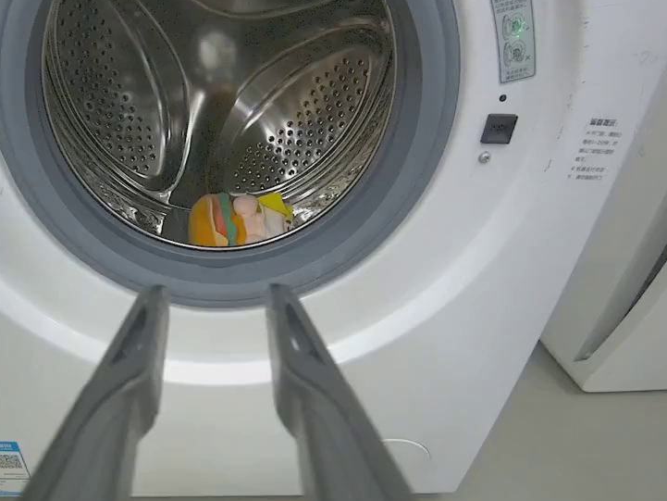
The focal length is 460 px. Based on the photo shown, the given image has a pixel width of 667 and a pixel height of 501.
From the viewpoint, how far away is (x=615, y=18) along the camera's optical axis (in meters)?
0.339

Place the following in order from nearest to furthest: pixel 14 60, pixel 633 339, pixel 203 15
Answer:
pixel 14 60 < pixel 203 15 < pixel 633 339

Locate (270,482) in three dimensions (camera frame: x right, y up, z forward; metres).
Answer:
(-0.074, -0.282, 0.533)

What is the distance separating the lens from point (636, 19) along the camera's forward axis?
1.126 ft

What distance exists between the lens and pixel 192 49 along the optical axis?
63.0 centimetres

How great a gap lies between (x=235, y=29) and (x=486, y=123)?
1.365ft

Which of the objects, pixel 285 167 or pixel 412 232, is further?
pixel 285 167

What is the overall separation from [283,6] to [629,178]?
1.817 ft

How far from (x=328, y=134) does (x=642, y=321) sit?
1.756ft

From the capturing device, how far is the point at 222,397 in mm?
441

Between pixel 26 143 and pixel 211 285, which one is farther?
pixel 211 285

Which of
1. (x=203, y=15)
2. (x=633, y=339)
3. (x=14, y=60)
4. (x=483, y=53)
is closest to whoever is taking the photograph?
(x=14, y=60)

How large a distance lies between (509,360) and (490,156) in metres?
0.214

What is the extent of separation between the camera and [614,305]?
0.790 meters

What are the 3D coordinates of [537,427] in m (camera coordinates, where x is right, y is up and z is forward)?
(0.311, -0.278, 0.772)

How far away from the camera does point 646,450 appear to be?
29.96 inches

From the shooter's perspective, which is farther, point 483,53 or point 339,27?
point 339,27

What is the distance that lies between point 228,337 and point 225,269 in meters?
0.068

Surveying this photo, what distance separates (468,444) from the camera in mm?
558

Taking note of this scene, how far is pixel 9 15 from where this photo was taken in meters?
0.260

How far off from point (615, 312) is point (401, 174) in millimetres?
578

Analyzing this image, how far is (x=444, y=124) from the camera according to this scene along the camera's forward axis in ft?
1.211

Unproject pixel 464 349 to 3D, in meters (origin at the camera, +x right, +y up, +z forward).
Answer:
(0.123, -0.097, 0.470)
